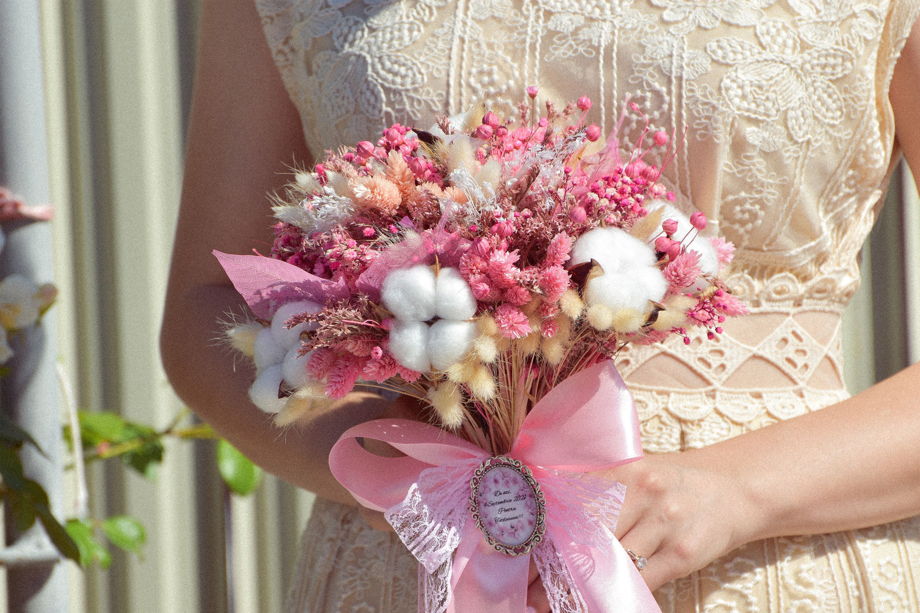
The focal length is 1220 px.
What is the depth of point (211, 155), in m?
0.75
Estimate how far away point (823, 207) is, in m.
0.69
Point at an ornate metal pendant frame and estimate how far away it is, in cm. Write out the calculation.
Pixel: (536, 496)
Edges: (491, 458), (527, 552)
Span in the image = √((527 − 491)² + (552 − 458)²) = 101 px
Real span ≈ 4.5 cm
Distance = focal length × real span / span in the image = 1220 × 4.5 / 101 = 54.4 cm
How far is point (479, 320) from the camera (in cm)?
48.9
